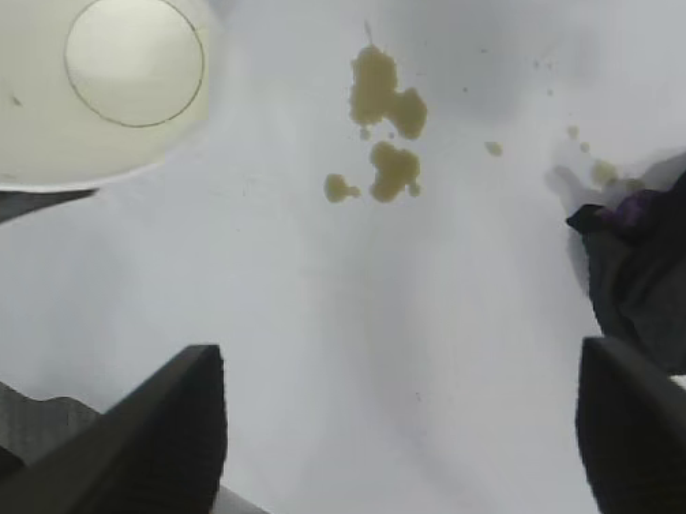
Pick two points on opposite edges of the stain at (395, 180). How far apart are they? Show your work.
Real span ~ 2.6 cm
Opposite edges: (395, 147), (395, 198)
Span in the image = 198 - 147 = 51 px
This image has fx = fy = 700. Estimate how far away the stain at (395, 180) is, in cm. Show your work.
Depth = focal length * real span / span in the image = 700 * 2.6 / 51 = 35.7 cm
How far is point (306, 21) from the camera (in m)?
0.364
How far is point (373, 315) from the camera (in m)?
0.377
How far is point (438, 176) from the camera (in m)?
0.346
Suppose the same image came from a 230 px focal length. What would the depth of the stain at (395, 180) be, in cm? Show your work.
Depth = focal length * real span / span in the image = 230 * 2.6 / 51 = 11.7 cm
